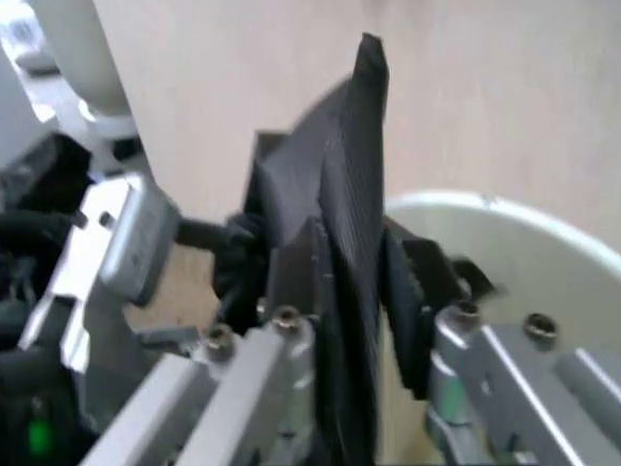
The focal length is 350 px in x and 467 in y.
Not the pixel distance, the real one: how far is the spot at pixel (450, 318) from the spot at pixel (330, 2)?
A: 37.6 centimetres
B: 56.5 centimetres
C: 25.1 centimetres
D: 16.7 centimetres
A

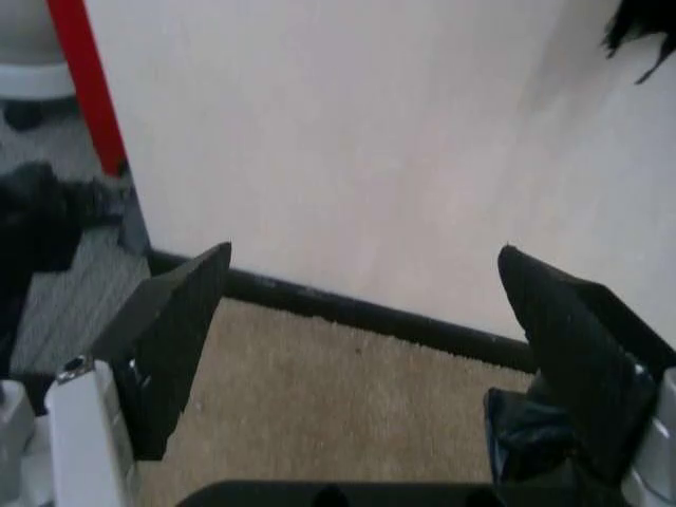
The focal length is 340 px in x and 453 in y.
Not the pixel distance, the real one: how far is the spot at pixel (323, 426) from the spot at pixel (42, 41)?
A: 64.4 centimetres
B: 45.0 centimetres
A

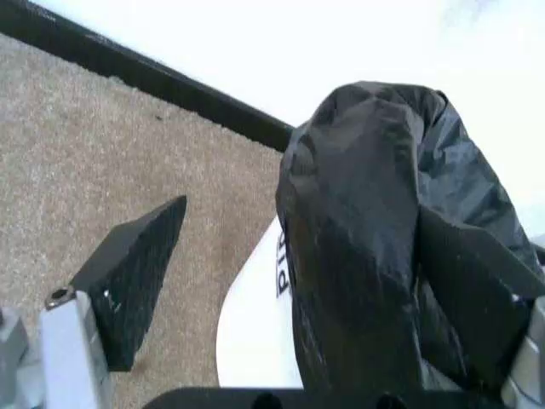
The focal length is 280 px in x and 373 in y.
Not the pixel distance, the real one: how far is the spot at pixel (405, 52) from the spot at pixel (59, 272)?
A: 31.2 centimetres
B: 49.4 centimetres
B

